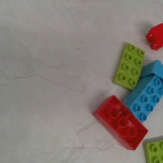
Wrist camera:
Prompt: So how far away from us is the spot at pixel 36,98 in this picture? Use cm. Tell me briefly.
Response: 24.8 cm, roughly.

Prompt: I want to know how far the red brick seen at 121,122 is from the camera. Use cm. Answer in a sentence.
Response: It's roughly 25.3 cm from the lens.

Prompt: Depth-wise, which is further back, the spot at pixel 142,105 or the spot at pixel 114,29? Tell me briefly.
Response: Looks like the spot at pixel 114,29.

Prompt: Tell me the distance from the camera to the spot at pixel 50,143. Use cm. Tell me briefly.
Response: 24.1 cm from the camera.

Prompt: depth of the spot at pixel 95,55
Use cm. Answer in a sentence.
Response: The depth is 28.4 cm.

Prompt: So how far away from us is the spot at pixel 57,67 in this picture? Use cm. Answer in a sentence.
Response: It's 26.4 cm away.

Prompt: So how far away from us is the spot at pixel 72,135 in this picture? Use cm. Tell me briefly.
Response: 25.0 cm, roughly.

